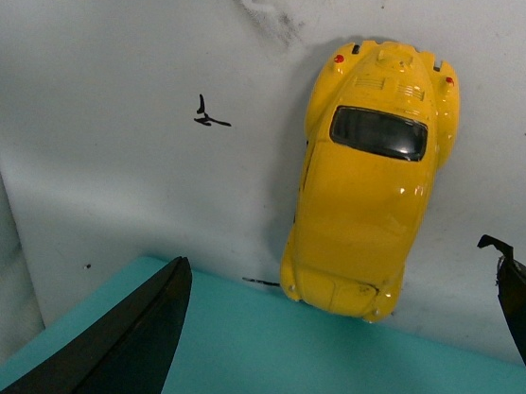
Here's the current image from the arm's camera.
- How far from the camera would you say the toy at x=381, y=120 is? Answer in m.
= 0.101
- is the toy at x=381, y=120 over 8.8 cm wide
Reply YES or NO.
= NO
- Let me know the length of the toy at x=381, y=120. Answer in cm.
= 9.5
